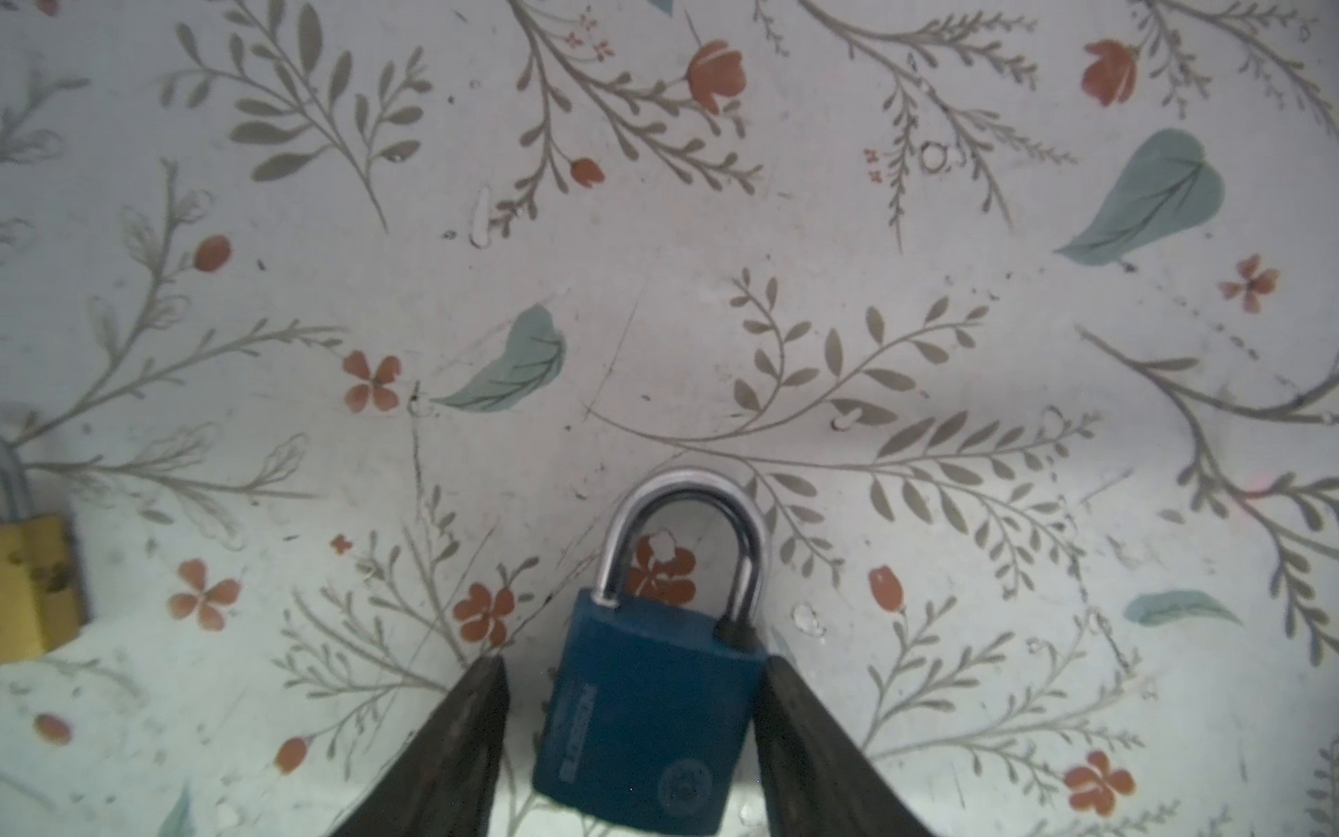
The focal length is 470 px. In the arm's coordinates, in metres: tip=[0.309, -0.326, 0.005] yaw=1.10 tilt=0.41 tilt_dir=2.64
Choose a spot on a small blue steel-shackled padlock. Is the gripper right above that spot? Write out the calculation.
Small blue steel-shackled padlock: pixel (657, 684)
Where the gripper would land: (626, 684)
Error right in the picture ≈ 0.006 m
Error up in the picture ≈ 0.006 m
Picture right, in the arm's axes = (cos(yaw), sin(yaw)) = (cos(1.10), sin(1.10)) = (0.454, 0.891)
Picture up, in the arm's axes = (-sin(yaw), cos(yaw)) = (-0.891, 0.454)
Move = error right × picture right + error up × picture up = 0.006 × (0.454, 0.891) + 0.006 × (-0.891, 0.454) = (-0.003, 0.008) m
Goal = tip + move = (0.309, -0.326) + (-0.003, 0.008) = (0.306, -0.318) m
Distance to move = √((-0.003)² + 0.008²) = 0.009 m
Lined up (within 0.02 m)? 0.009 < 0.02, so yes
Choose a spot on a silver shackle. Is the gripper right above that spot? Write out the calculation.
Silver shackle: pixel (681, 483)
Where the gripper would land: (626, 684)
Error right in the picture ≈ 0.011 m
Error up in the picture ≈ 0.037 m
Picture right, in the arm's axes = (cos(yaw), sin(yaw)) = (cos(1.10), sin(1.10)) = (0.454, 0.891)
Picture up, in the arm's axes = (-sin(yaw), cos(yaw)) = (-0.891, 0.454)
Move = error right × picture right + error up × picture up = 0.011 × (0.454, 0.891) + 0.037 × (-0.891, 0.454) = (-0.028, 0.027) m
Goal = tip + move = (0.309, -0.326) + (-0.028, 0.027) = (0.281, -0.299) m
Distance to move = √((-0.028)² + 0.027²) = 0.039 m
Lined up (within 0.02 m)? 0.039 ≥ 0.02, so no
